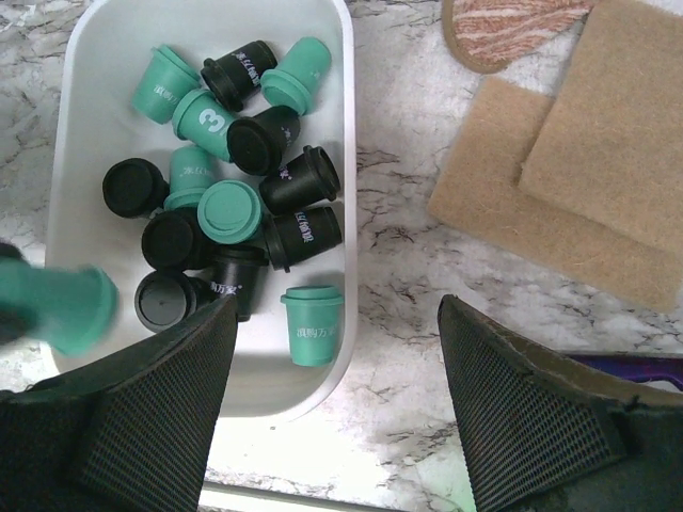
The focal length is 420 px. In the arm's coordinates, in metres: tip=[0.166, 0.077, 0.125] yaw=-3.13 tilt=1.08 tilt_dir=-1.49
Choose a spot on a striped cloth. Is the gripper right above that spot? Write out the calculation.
Striped cloth: at (489, 32)
Spot straight below the gripper: (345, 317)
Gap right in the picture ≈ 0.087 m
Gap up in the picture ≈ 0.183 m
Picture right, in the arm's axes = (cos(yaw), sin(yaw)) = (cos(-3.13), sin(-3.13)) = (-1.000, -0.012)
Picture up, in the arm's axes = (-sin(yaw), cos(yaw)) = (0.012, -1.000)
Move = gap right × picture right + gap up × picture up = 0.087 × (-1.000, -0.012) + 0.183 × (0.012, -1.000) = (-0.085, -0.184) m
Goal = tip + move = (0.166, 0.077) + (-0.085, -0.184) = (0.081, -0.107) m
Length of the move = √((-0.085)² + (-0.184)²) = 0.203 m
Lined up (within 0.02 m)? 0.203 ≥ 0.02, so no
